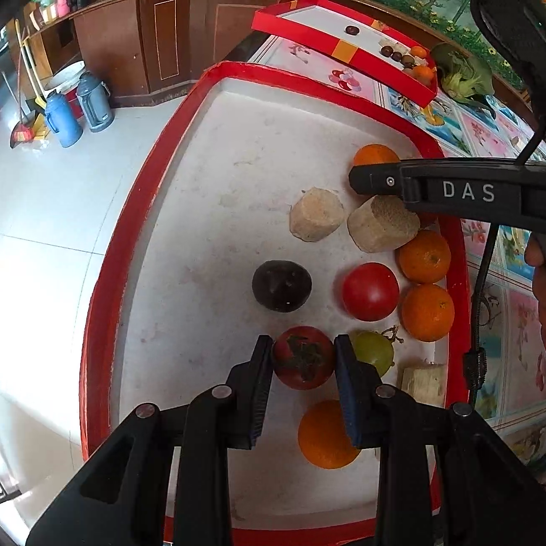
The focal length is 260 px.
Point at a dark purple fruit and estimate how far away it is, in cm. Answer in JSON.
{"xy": [282, 286], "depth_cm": 11.6}
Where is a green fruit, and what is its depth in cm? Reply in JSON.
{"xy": [374, 350], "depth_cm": 12.2}
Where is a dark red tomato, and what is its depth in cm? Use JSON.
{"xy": [301, 357], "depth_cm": 10.4}
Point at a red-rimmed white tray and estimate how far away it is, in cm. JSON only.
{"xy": [105, 269], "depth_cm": 8.8}
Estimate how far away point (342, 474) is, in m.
0.12
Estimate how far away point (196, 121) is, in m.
0.15
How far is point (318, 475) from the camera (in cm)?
11.3
